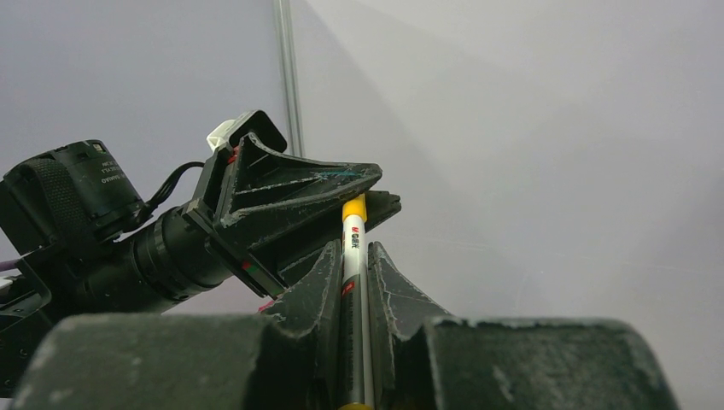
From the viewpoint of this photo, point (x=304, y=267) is 20.6 cm away.
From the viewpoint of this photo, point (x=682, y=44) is 52.2 cm away.
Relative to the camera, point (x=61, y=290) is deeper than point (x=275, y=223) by 3.6 cm.
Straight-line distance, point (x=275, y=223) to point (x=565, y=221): 62.2 cm.
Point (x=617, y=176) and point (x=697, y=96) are 14.4 cm apart.
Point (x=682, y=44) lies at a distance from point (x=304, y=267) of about 64.0 cm.
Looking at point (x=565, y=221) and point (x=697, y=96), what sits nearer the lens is point (x=697, y=96).
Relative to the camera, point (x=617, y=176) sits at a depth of 59.8 cm.
